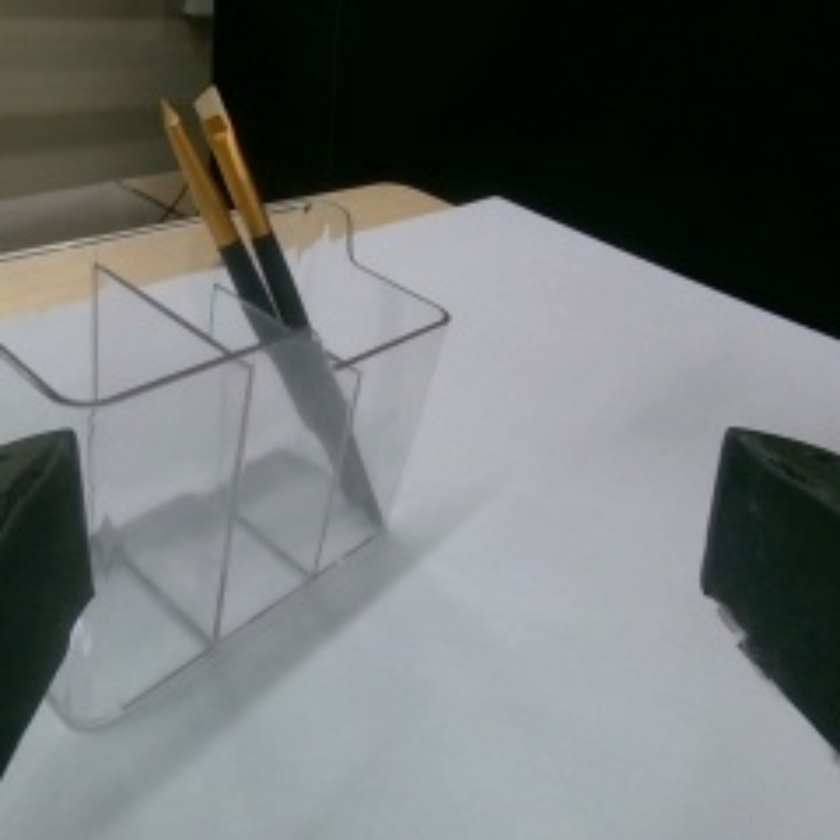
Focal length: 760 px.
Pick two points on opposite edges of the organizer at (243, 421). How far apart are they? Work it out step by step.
Physical size ≈ 11.2 cm
Edges: (143, 232), (282, 595)
Apparent size = sqrt((282 - 143)^2 + (595 - 232)^2) = 389 px
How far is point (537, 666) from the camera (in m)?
0.23
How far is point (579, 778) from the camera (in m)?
0.20
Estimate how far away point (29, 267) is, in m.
0.18
